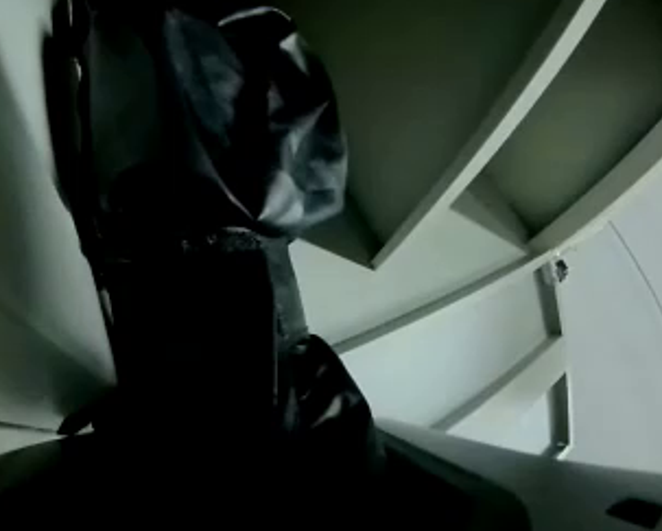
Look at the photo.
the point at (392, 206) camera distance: 25.2 centimetres.
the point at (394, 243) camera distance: 25.9 centimetres.
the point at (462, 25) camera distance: 16.3 centimetres.
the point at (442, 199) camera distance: 21.5 centimetres.
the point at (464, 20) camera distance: 16.0 centimetres.
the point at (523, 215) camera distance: 38.5 centimetres.
